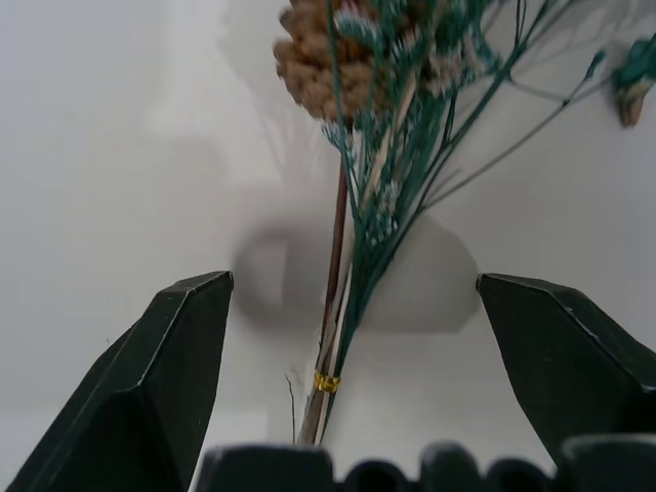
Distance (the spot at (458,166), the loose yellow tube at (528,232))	can't see any loose yellow tube
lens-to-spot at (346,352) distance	4.3 inches
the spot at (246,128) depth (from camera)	4.5 inches
